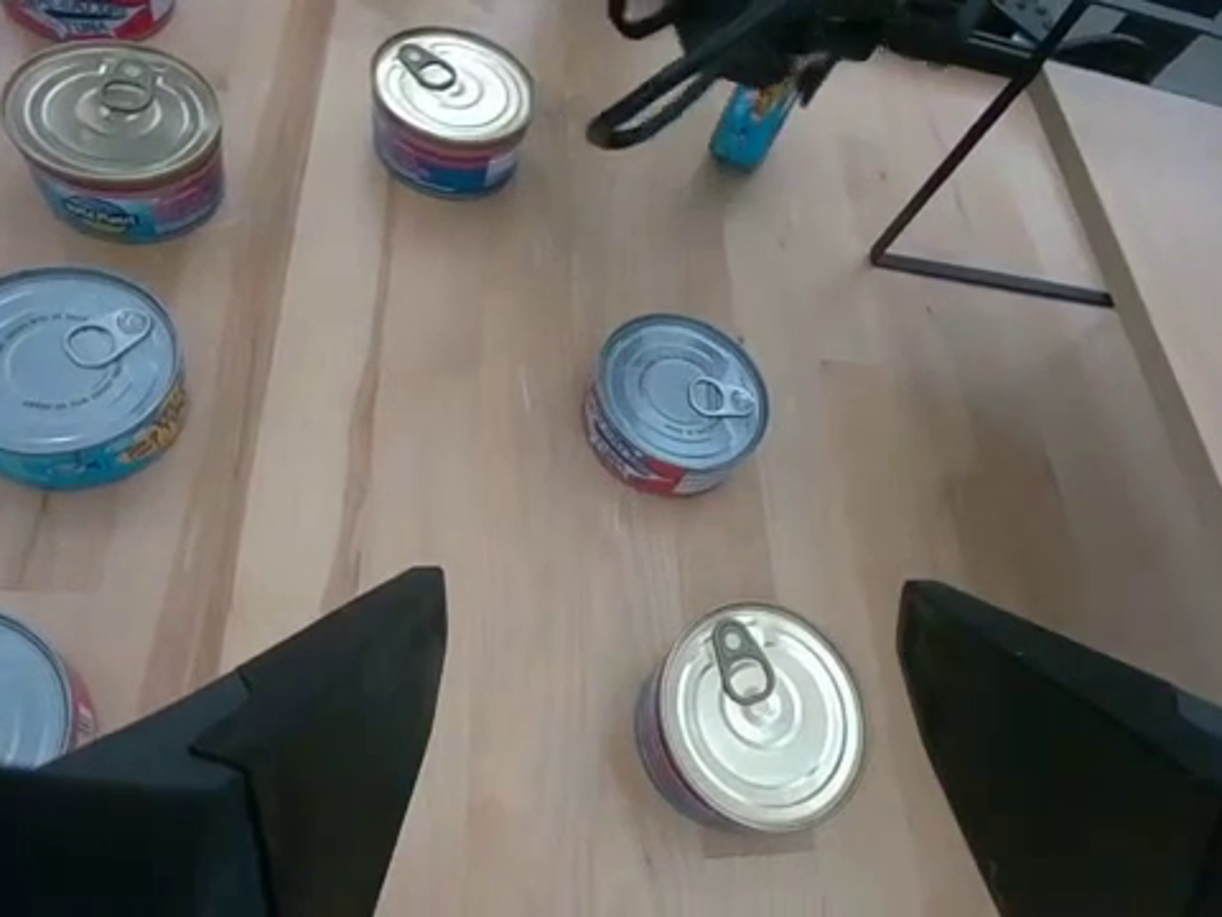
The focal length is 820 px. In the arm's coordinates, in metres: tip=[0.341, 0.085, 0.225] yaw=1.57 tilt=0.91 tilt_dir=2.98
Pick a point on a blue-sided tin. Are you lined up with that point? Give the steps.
Blue-sided tin: at (451, 80)
Going straight down, the gripper lands at: (504, 821)
Gap right in the picture: about -0.057 m
Gap up in the picture: about 0.345 m
Picture right, in the arm's axes = (cos(yaw), sin(yaw)) = (cos(1.57), sin(1.57)) = (0.001, 1.000)
Picture up, in the arm's axes = (-sin(yaw), cos(yaw)) = (-1.000, 0.001)
Move = gap right * picture right + gap up * picture up = -0.057 * (0.001, 1.000) + 0.345 * (-1.000, 0.001) = (-0.345, -0.057) m
Target = tip + move = (0.341, 0.085) + (-0.345, -0.057) = (-0.004, 0.028) m
Length of the move = sqrt((-0.345)^2 + (-0.057)^2) = 0.350 m
Lined up (within 0.02 m)? 0.350 >= 0.02, so no
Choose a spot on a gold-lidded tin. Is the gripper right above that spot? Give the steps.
Gold-lidded tin: at (749, 727)
Going straight down, the gripper lands at: (504, 821)
Gap right in the picture: about 0.086 m
Gap up in the picture: about 0.032 m
Picture right, in the arm's axes = (cos(yaw), sin(yaw)) = (cos(1.57), sin(1.57)) = (0.001, 1.000)
Picture up, in the arm's axes = (-sin(yaw), cos(yaw)) = (-1.000, 0.001)
Move = gap right * picture right + gap up * picture up = 0.086 * (0.001, 1.000) + 0.032 * (-1.000, 0.001) = (-0.032, 0.086) m
Target = tip + move = (0.341, 0.085) + (-0.032, 0.086) = (0.309, 0.171) m
Length of the move = sqrt((-0.032)^2 + 0.086^2) = 0.092 m
Lined up (within 0.02 m)? 0.092 >= 0.02, so no
